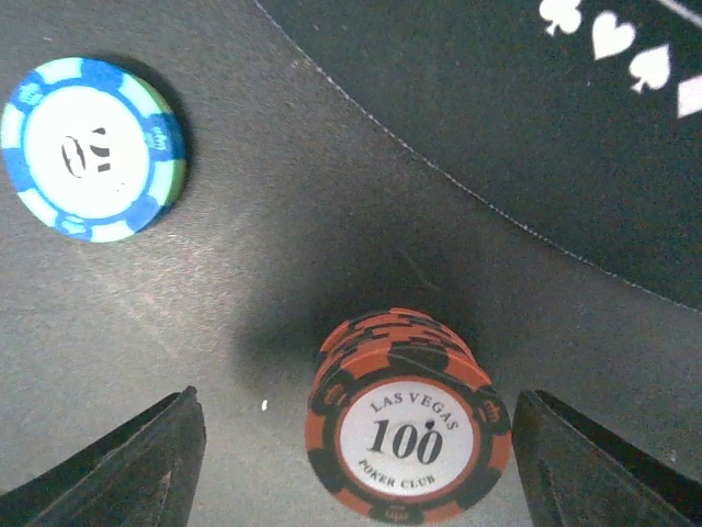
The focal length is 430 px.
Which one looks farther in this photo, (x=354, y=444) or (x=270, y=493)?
(x=270, y=493)

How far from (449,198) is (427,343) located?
0.035 metres

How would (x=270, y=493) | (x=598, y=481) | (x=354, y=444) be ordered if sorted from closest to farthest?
(x=598, y=481) → (x=354, y=444) → (x=270, y=493)

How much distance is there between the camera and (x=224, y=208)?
0.336 feet

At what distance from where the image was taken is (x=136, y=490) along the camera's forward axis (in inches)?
2.70

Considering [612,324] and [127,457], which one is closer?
[127,457]

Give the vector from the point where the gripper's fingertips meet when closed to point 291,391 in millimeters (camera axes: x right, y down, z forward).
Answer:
(-17, 0, 17)

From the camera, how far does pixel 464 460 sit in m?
0.084

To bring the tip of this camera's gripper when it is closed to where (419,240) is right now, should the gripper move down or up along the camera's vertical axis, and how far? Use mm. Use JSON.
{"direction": "up", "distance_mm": 39}

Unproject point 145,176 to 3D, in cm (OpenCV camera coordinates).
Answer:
(-4.5, -2.0, 9.5)

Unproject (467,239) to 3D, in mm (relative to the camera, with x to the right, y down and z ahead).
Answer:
(28, -6, 100)

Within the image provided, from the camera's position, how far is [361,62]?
9.1 cm

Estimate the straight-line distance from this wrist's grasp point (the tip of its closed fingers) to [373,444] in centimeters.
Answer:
1.2

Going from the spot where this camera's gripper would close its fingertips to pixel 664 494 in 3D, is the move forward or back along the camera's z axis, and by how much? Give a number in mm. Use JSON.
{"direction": "back", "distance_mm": 42}

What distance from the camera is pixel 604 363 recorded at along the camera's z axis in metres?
0.105

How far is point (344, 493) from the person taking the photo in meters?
0.087

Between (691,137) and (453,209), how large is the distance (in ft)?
0.167

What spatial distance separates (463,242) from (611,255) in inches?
1.31

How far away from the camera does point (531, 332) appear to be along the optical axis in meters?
0.104

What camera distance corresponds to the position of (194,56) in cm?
9.5

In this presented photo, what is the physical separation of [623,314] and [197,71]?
4.47 inches

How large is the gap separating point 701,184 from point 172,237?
0.395 ft

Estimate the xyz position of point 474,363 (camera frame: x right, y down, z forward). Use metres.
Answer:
(0.024, 0.019, 0.082)

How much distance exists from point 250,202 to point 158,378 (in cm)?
5.5

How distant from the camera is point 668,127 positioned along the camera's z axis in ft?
0.292

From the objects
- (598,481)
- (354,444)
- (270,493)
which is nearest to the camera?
(598,481)
